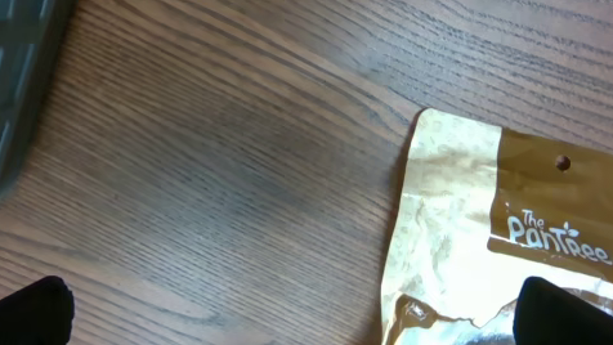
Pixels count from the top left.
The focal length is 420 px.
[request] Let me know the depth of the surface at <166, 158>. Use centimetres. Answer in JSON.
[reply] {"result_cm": 22.5}
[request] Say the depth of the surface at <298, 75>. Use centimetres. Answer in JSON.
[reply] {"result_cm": 21.1}
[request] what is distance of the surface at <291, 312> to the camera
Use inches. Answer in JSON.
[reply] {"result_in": 10.0}
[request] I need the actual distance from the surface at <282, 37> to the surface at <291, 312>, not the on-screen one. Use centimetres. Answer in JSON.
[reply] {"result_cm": 15.8}
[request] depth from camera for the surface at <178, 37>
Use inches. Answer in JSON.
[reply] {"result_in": 8.1}
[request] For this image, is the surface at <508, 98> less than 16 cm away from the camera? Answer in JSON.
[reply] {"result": false}
